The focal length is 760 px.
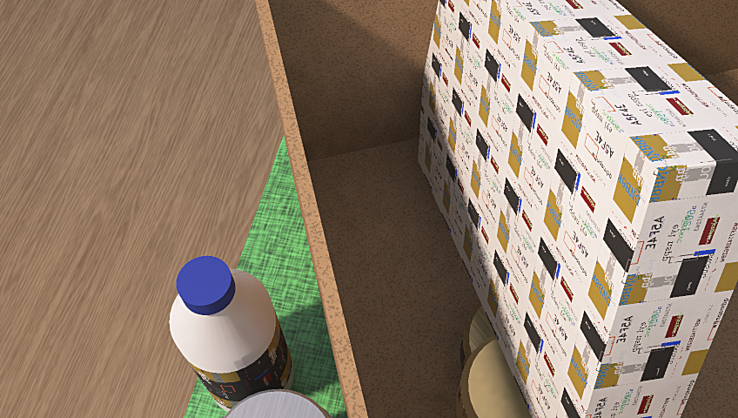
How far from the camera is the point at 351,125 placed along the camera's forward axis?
61.0cm

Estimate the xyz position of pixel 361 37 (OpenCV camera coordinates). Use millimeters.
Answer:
(-5, -119, 529)

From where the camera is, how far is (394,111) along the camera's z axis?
608 millimetres

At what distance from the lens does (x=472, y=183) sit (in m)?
0.48

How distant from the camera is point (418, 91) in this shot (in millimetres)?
593

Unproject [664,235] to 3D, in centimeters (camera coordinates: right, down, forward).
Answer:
(11.3, 1.0, 29.0)

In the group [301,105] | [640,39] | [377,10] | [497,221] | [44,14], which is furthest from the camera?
[44,14]

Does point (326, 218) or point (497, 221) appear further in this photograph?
point (326, 218)

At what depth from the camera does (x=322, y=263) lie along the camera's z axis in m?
0.34

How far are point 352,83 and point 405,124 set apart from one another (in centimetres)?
7.6

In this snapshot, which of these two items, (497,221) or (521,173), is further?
(497,221)

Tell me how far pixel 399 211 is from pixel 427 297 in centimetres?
7.8

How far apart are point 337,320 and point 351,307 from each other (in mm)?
240

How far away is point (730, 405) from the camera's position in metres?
0.52

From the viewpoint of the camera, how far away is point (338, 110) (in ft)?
1.93

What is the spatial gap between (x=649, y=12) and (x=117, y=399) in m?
1.14

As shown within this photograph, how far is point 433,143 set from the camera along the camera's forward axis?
570mm

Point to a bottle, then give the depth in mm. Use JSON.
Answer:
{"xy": [229, 332], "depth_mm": 429}
